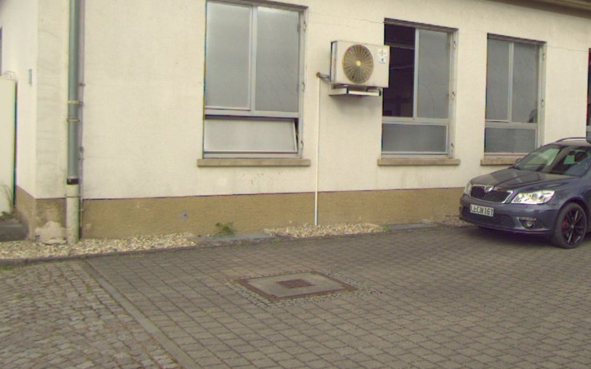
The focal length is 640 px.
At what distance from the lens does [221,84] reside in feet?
30.4

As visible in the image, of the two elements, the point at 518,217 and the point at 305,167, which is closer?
the point at 518,217

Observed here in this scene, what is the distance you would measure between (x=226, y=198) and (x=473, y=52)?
528cm

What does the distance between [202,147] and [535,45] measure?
7102 mm

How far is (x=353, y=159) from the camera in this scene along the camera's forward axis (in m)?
10.3

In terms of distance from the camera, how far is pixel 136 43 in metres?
8.54

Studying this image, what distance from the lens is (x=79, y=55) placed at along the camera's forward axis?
325 inches

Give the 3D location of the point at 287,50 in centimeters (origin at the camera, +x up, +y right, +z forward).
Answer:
(197, -11, 979)

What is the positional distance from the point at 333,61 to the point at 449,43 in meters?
2.89

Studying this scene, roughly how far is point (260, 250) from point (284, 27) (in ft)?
11.5

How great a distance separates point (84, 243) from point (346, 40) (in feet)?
14.7

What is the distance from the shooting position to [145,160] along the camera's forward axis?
875cm

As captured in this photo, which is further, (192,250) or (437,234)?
(437,234)

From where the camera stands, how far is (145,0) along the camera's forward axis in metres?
8.55

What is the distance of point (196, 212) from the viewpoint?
915cm

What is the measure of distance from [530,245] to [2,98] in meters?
7.93

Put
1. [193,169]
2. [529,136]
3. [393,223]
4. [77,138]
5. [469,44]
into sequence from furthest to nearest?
[529,136] > [469,44] > [393,223] > [193,169] > [77,138]

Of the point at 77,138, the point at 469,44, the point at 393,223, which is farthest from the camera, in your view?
the point at 469,44

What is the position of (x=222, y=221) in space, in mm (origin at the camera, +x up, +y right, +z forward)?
(-494, -1022, 9241)

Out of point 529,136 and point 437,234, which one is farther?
point 529,136

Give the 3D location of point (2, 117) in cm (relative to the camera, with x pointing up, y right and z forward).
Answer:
(98, -436, 999)

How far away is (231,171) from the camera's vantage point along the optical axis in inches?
369

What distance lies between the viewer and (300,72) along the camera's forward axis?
977 centimetres
